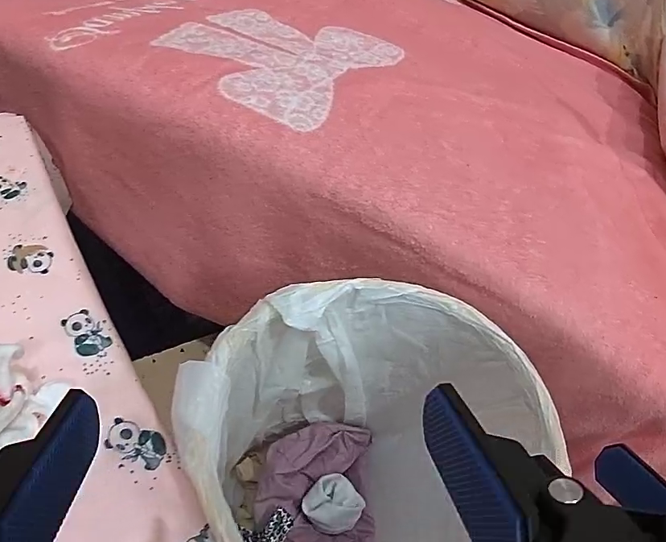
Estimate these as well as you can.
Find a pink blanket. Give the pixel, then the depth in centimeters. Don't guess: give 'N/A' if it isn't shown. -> (332, 151), 40.3 centimeters
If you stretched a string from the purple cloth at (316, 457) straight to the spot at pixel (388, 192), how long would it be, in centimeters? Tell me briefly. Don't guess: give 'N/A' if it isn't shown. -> About 24.9 centimeters, straight-line.
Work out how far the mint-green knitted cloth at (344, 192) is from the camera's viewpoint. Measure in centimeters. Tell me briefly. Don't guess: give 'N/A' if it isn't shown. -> N/A
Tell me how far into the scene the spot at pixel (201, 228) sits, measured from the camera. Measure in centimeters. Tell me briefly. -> Looks like 45.8 centimeters.
